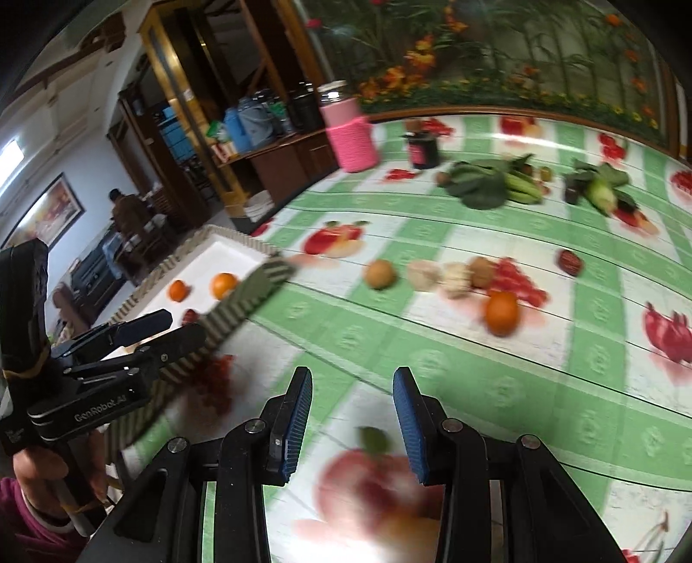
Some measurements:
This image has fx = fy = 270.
For the point at (415, 435) versus the point at (136, 381), closer to the camera is the point at (415, 435).
The z-distance from the camera to the point at (280, 110) is 130.7 centimetres.
In this image, the depth of the point at (560, 362) is roughly 14.0 centimetres.
